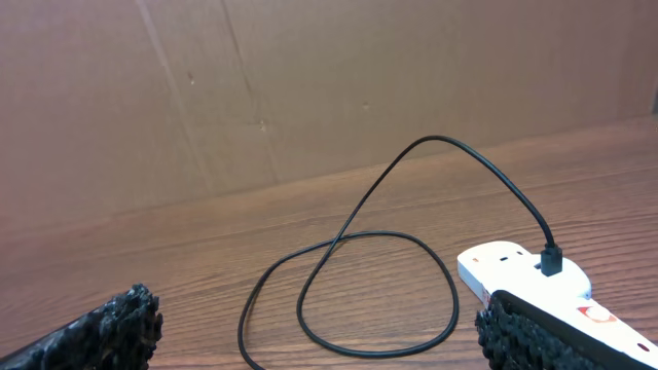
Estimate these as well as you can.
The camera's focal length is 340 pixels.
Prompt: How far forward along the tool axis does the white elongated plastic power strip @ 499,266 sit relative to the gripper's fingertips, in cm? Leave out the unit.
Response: 17

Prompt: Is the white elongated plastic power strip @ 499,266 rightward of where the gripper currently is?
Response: Yes.

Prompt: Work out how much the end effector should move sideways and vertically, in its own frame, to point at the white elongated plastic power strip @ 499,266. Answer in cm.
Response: right by 16, then down by 12

